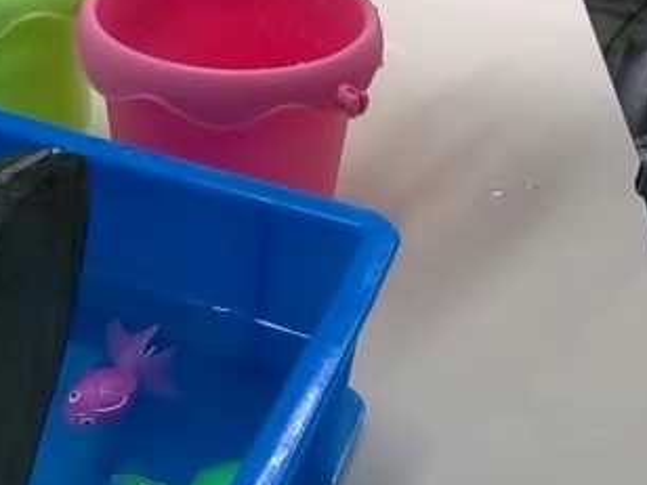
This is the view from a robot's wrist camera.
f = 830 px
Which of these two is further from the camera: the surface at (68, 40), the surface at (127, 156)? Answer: surface at (68, 40)
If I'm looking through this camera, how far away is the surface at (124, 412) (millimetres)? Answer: 248
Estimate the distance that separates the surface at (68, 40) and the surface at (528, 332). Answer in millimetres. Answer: 210
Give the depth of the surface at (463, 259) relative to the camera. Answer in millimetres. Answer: 336
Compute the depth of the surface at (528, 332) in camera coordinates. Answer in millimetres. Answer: 305
